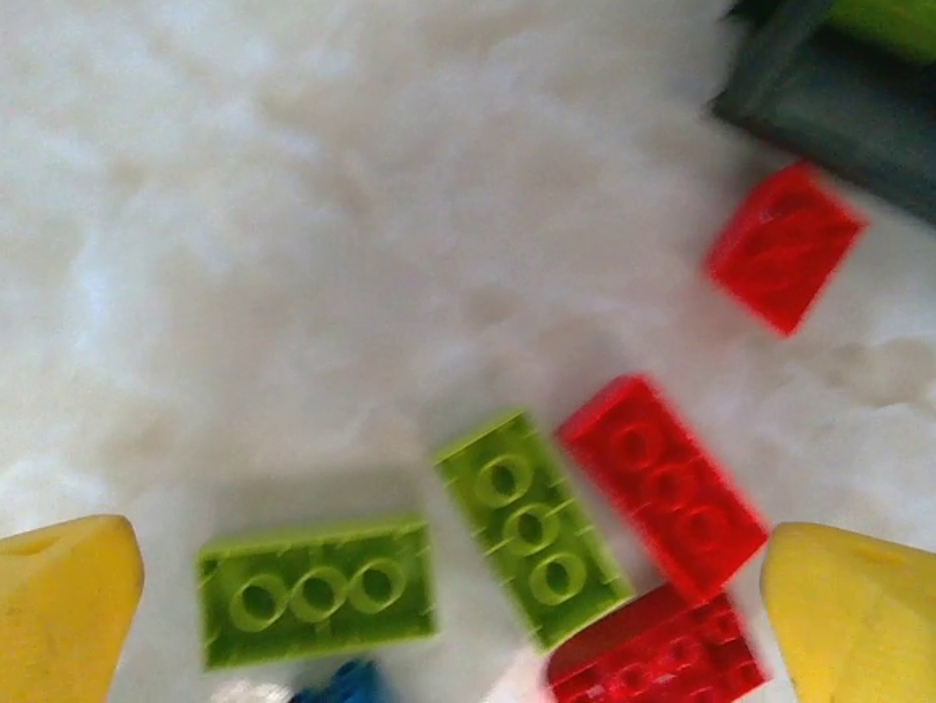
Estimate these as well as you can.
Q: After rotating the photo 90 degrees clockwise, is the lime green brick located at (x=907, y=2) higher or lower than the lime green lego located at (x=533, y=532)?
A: lower
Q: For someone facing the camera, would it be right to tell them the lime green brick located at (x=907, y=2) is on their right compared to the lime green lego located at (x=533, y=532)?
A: no
